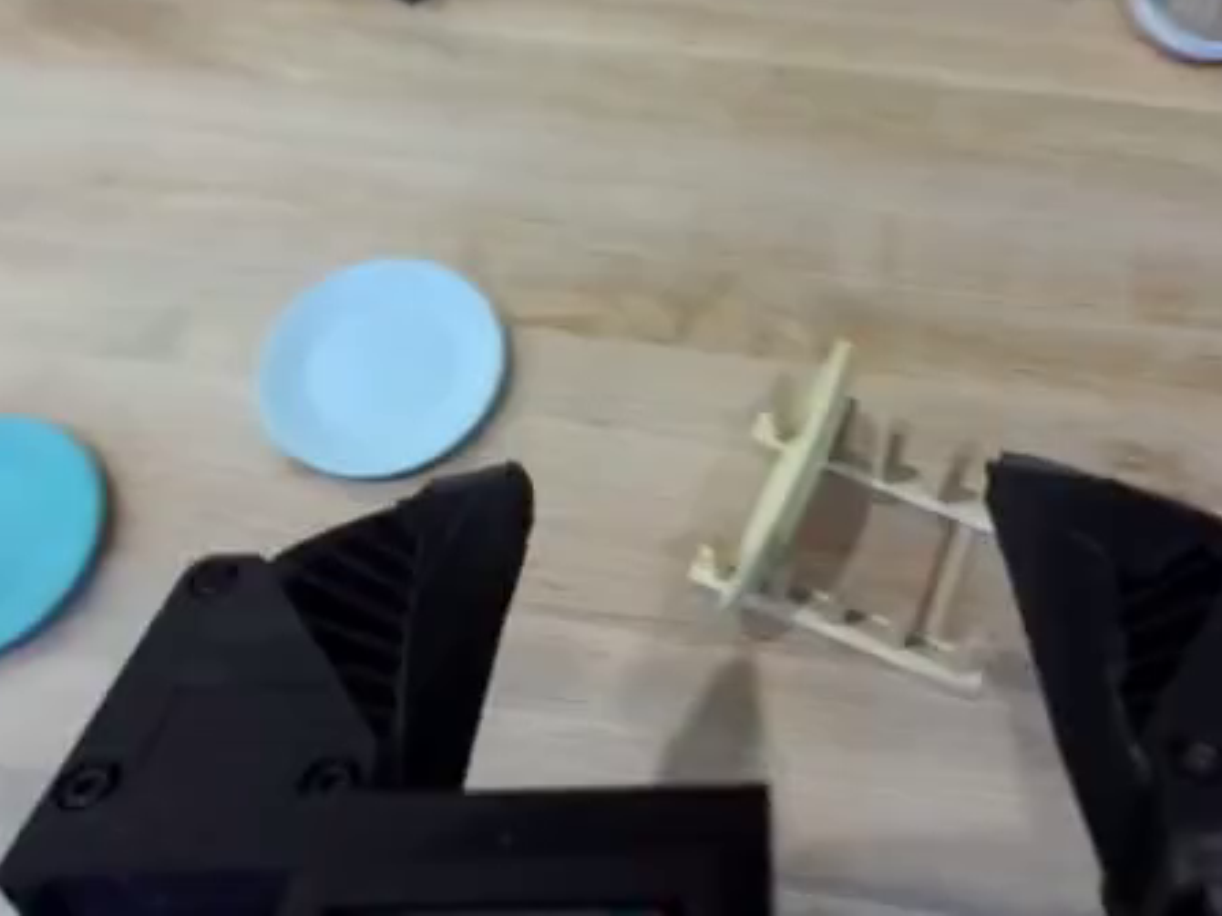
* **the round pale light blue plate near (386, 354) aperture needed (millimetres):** 115
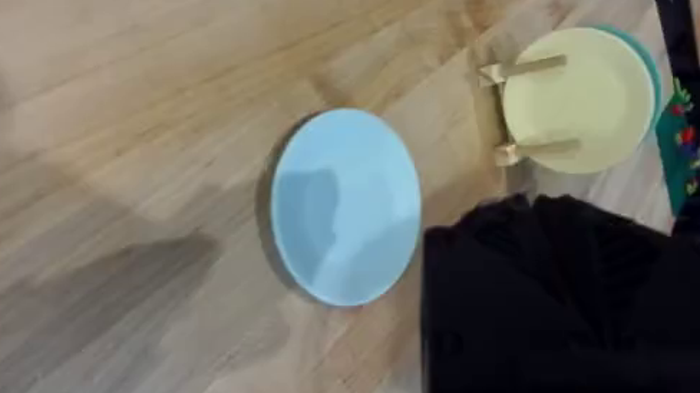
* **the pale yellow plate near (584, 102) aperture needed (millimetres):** 113
